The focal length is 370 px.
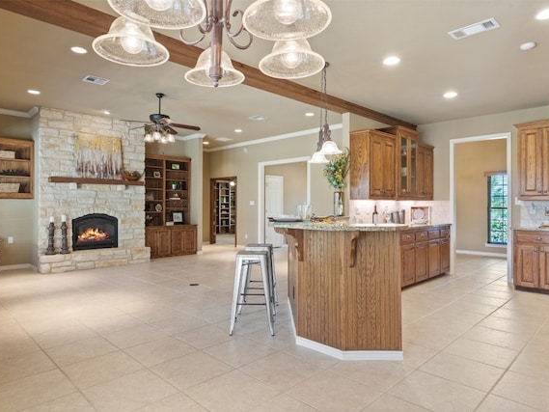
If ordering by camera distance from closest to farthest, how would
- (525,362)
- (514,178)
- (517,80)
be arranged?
(525,362) → (517,80) → (514,178)

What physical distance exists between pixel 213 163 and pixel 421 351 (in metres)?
8.80

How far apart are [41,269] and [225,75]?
5688 millimetres

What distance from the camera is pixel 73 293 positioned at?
195 inches

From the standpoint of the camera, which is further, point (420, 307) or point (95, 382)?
point (420, 307)

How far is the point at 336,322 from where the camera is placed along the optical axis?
3003mm

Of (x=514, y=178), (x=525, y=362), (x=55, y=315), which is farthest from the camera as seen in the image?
(x=514, y=178)

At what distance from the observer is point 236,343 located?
3219mm

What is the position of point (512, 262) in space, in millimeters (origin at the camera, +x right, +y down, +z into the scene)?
(3576, 855, 5637)

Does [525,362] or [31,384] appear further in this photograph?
[525,362]

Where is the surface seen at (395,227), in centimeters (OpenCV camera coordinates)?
(91, 16, 281)

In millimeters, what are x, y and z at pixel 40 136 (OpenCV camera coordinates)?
(-4189, -1241, 6468)

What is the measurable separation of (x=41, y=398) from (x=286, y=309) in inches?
102

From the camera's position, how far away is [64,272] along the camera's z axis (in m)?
6.47

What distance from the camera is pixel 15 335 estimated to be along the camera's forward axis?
11.1 feet

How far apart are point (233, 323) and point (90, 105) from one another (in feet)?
16.1

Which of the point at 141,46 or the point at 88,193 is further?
the point at 88,193

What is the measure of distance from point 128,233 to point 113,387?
18.3 feet

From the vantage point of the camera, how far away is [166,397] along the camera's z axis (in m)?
2.33

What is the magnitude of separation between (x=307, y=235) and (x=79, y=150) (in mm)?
5552

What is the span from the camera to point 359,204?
614 centimetres

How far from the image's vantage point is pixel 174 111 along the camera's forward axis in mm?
6666

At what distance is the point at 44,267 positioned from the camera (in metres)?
6.33
